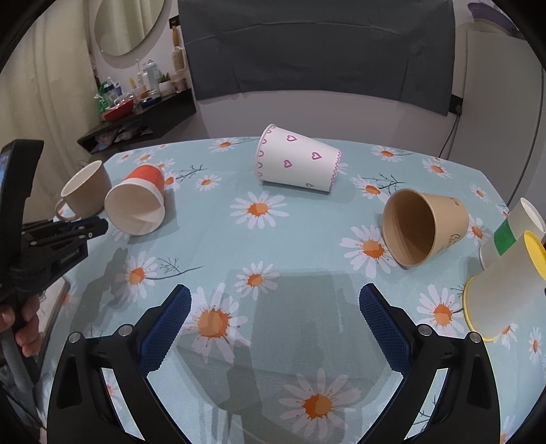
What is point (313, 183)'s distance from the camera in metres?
0.233

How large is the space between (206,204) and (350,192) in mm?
181

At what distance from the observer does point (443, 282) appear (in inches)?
5.95

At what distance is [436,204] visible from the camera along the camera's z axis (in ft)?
0.436

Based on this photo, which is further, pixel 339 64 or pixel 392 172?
pixel 339 64

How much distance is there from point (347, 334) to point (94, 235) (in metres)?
0.256

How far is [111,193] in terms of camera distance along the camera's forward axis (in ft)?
0.593

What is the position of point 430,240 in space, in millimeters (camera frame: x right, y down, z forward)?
(171, 14, 179)

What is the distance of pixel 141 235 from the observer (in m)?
0.224

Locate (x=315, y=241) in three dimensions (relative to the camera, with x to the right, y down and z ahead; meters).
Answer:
(0.043, 0.014, 0.202)

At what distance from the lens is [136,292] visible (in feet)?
0.568

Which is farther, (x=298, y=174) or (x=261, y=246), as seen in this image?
(x=298, y=174)

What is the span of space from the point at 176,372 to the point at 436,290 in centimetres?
23.8

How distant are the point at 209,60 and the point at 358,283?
981mm

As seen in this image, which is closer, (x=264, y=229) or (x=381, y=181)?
(x=264, y=229)

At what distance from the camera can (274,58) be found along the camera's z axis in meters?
0.629

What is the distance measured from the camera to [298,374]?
0.396 feet
